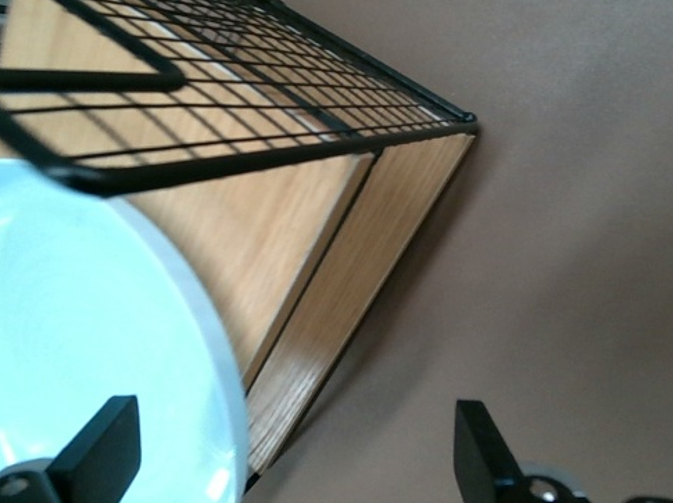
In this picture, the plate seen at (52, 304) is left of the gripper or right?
left
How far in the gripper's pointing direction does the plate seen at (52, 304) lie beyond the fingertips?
0.058 meters
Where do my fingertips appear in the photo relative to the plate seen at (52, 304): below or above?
below
